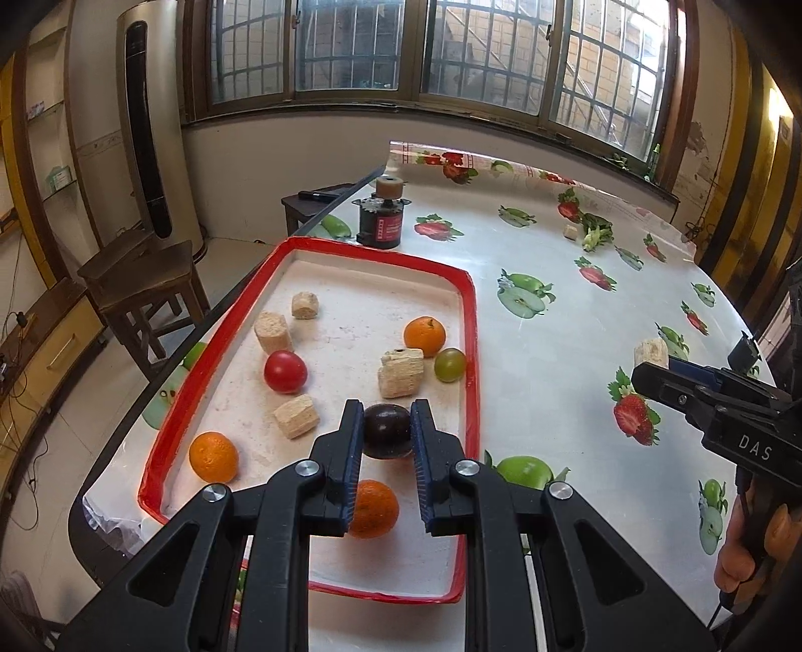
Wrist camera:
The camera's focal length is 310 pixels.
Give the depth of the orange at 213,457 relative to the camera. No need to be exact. In this image, the depth of the orange at 213,457 is roughly 0.16 meters.
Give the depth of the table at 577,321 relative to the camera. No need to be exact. In this image, the depth of the table at 577,321 is roughly 0.32 meters.
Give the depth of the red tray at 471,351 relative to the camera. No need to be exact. In this image, the depth of the red tray at 471,351 is roughly 0.25 meters.
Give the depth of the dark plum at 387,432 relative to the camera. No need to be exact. In this image, the depth of the dark plum at 387,432 is roughly 0.12 meters.
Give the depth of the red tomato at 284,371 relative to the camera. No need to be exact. In this image, the depth of the red tomato at 284,371 is roughly 0.21 meters.
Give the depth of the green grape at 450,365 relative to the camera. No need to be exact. In this image, the depth of the green grape at 450,365 is roughly 0.24 meters.
